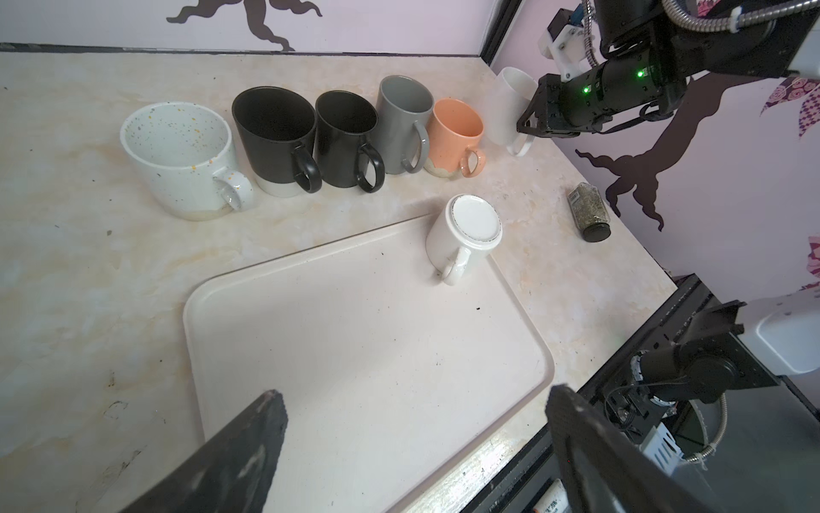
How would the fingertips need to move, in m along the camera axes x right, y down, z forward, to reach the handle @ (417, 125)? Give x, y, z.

[0.004, -0.203, 0.301]

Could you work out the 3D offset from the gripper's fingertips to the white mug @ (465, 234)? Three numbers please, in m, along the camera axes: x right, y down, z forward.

[0.063, -0.062, 0.255]

